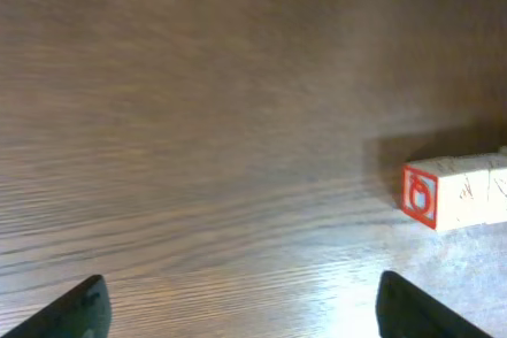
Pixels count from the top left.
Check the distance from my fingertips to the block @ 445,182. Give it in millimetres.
around 139 mm

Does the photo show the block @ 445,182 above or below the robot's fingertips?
above

